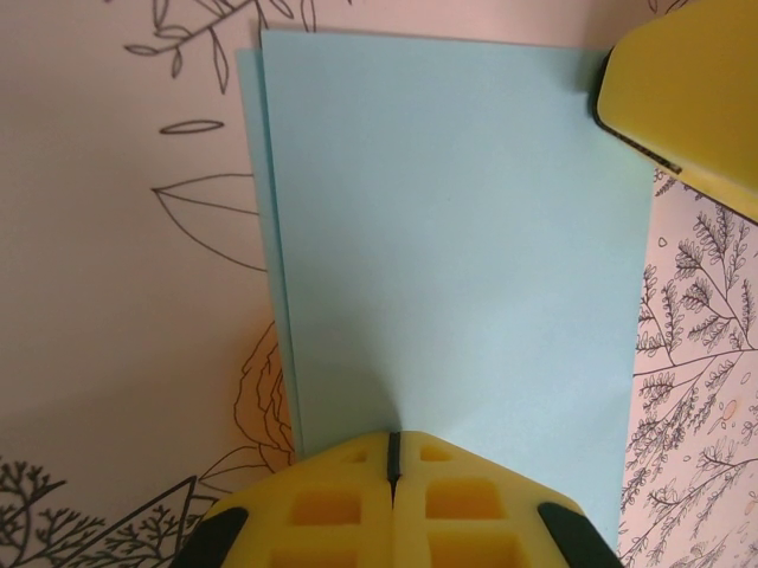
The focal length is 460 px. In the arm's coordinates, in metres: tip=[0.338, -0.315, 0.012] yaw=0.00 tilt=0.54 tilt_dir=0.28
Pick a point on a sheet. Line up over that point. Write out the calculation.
Sheet: pixel (450, 238)
Where the gripper would land: (390, 451)
Error right in the picture ≈ 0.013 m
Error up in the picture ≈ 0.043 m
Picture right, in the arm's axes = (cos(yaw), sin(yaw)) = (cos(0.00), sin(0.00)) = (1.000, 0.000)
Picture up, in the arm's axes = (-sin(yaw), cos(yaw)) = (0.000, 1.000)
Move = error right * picture right + error up * picture up = 0.013 * (1.000, 0.000) + 0.043 * (0.000, 1.000) = (0.013, 0.043) m
Goal = tip + move = (0.338, -0.315) + (0.013, 0.043) = (0.351, -0.272) m
Distance to move = sqrt(0.013^2 + 0.043^2) = 0.045 m
Lined up to begin with (within 0.02 m)? 0.045 >= 0.02, so no
